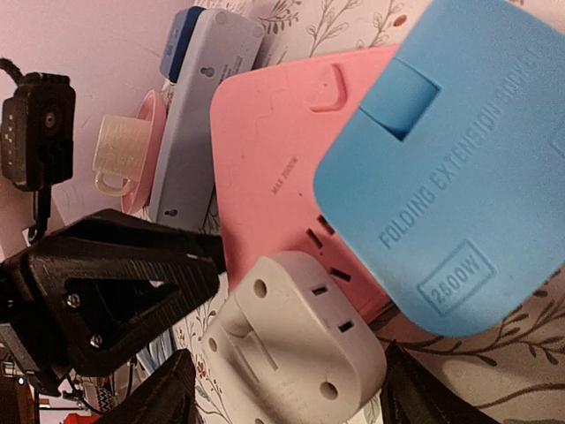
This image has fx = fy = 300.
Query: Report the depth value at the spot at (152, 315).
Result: 4.5 inches
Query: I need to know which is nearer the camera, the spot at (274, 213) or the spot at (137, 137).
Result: the spot at (274, 213)
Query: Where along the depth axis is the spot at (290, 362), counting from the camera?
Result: 3.1 inches
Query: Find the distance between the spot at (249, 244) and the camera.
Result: 4.5 inches
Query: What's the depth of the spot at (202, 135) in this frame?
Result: 7.8 inches
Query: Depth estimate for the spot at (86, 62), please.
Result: 16.8 inches
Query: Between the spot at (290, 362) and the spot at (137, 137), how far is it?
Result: 16.6 inches
